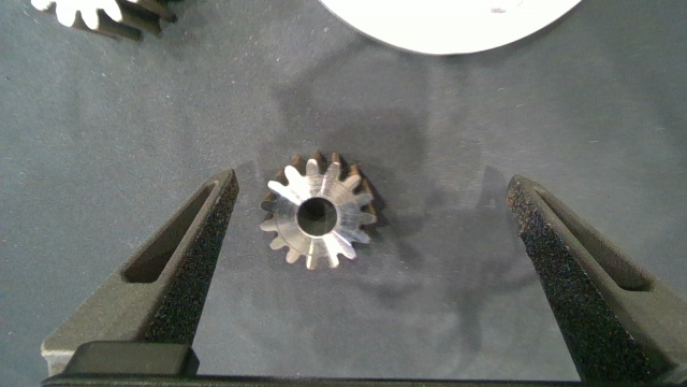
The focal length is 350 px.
| far object the surface at [674, 246] vs the loose gear seen at [318, 212] | the surface at [674, 246] |
| the surface at [229, 240] camera depth | 15.5 cm |
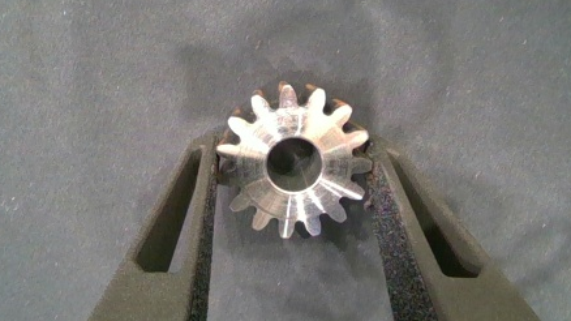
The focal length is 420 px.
| far object the surface at [134, 315] vs the surface at [185, 200] | the surface at [185, 200] |
| the surface at [305, 0] camera depth | 12.8 cm |
